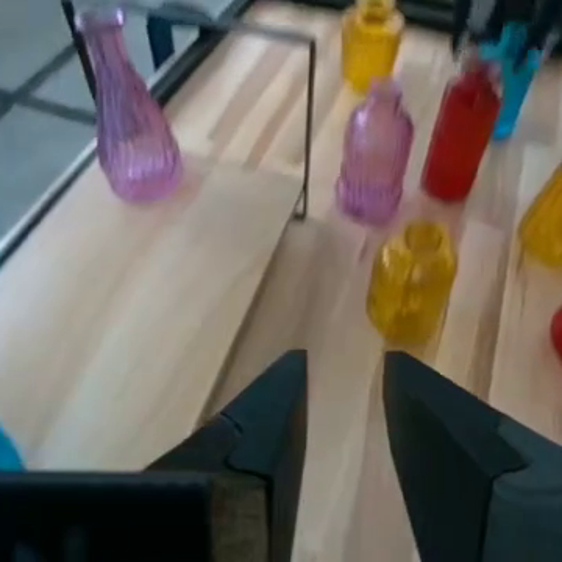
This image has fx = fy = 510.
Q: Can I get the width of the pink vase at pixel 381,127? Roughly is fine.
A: around 6 centimetres
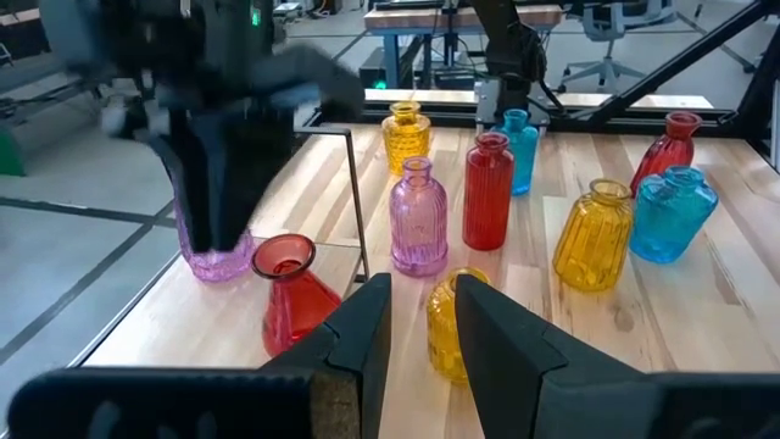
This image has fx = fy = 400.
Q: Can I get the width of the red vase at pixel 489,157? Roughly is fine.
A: around 5 centimetres
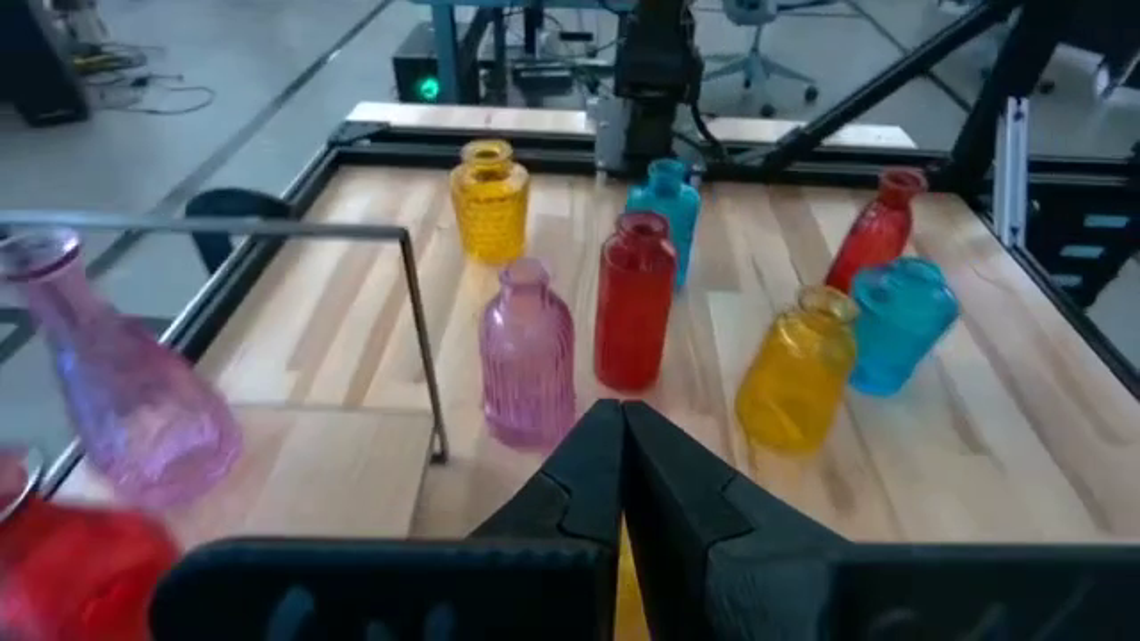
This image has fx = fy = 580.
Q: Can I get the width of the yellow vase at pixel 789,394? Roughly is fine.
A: around 6 centimetres
